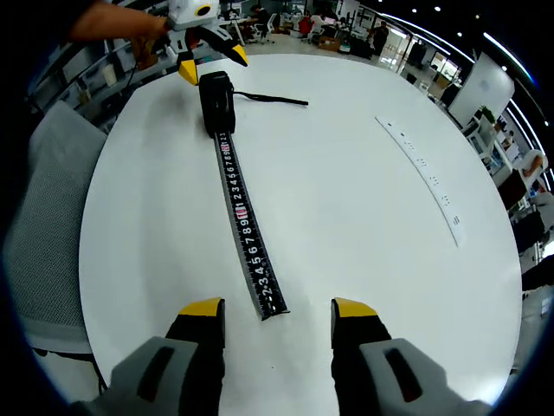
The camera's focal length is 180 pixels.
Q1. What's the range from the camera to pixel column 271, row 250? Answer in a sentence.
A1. The camera is 6.9 inches from pixel column 271, row 250.

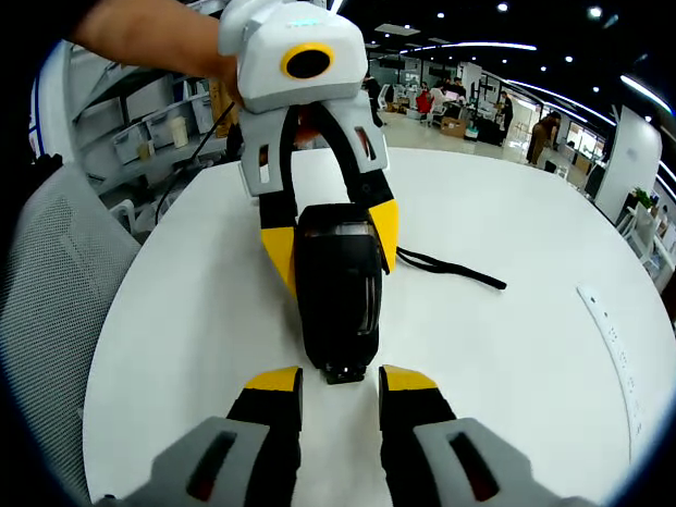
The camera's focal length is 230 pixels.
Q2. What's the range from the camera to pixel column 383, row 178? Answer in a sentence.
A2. The camera is 5.5 inches from pixel column 383, row 178.

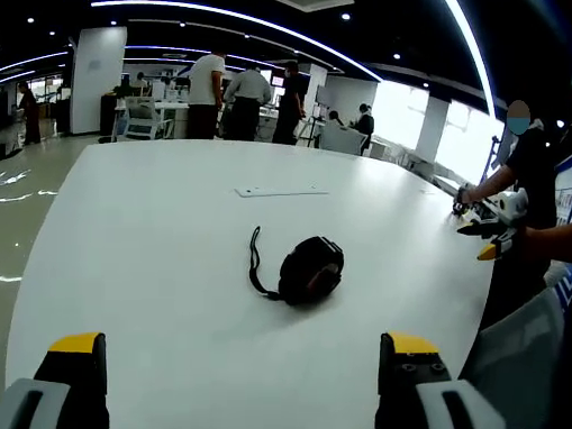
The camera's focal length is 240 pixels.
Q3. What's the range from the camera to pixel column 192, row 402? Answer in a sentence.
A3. The camera is 6.0 inches from pixel column 192, row 402.

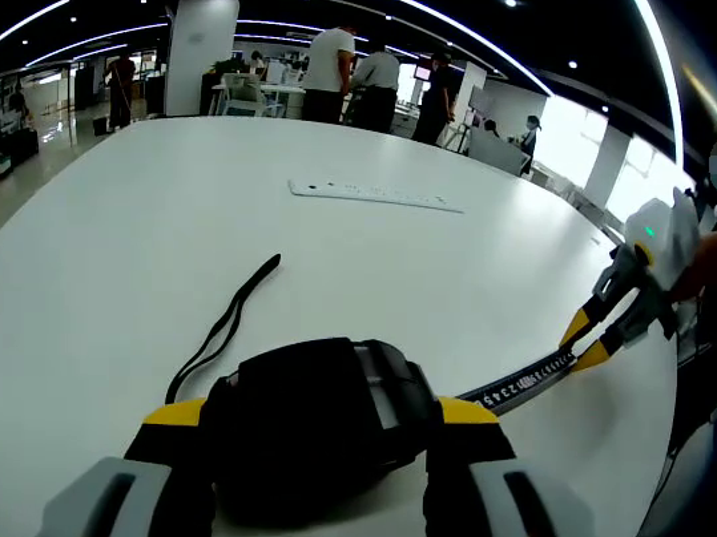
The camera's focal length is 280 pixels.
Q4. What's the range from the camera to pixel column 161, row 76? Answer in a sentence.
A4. The camera is 126.3 inches from pixel column 161, row 76.

